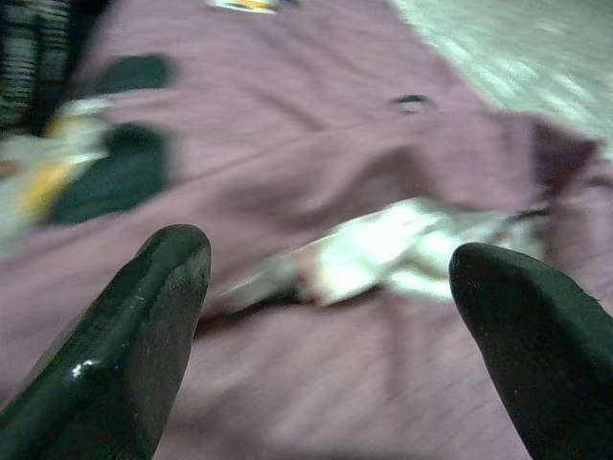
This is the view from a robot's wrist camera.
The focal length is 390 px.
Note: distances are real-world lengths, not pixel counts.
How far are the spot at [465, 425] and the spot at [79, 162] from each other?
31.2 centimeters.
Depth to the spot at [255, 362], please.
18.6 centimeters.
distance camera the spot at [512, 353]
7.6 centimeters.
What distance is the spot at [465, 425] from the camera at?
18.9 centimeters.
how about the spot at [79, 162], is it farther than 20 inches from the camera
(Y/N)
N.
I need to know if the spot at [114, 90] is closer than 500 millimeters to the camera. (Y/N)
Y.
